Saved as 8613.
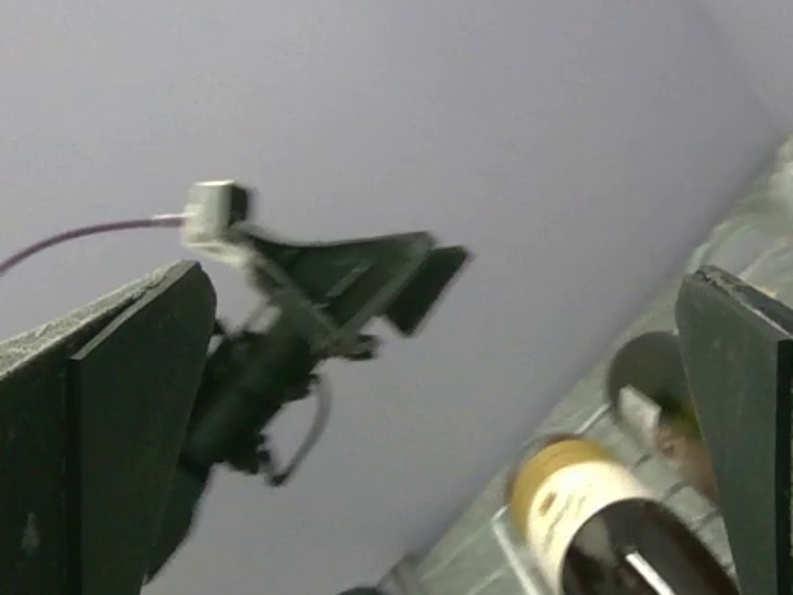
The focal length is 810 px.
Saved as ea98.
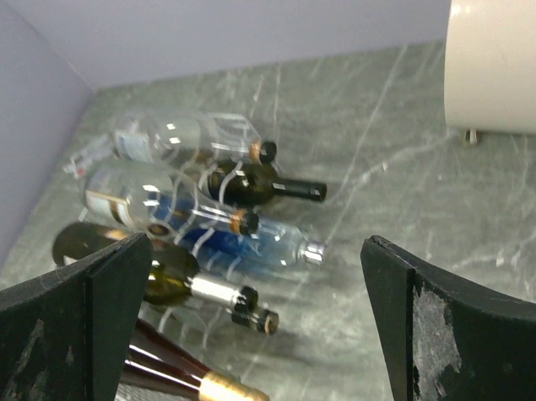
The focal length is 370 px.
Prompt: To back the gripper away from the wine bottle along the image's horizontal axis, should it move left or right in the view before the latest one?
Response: left

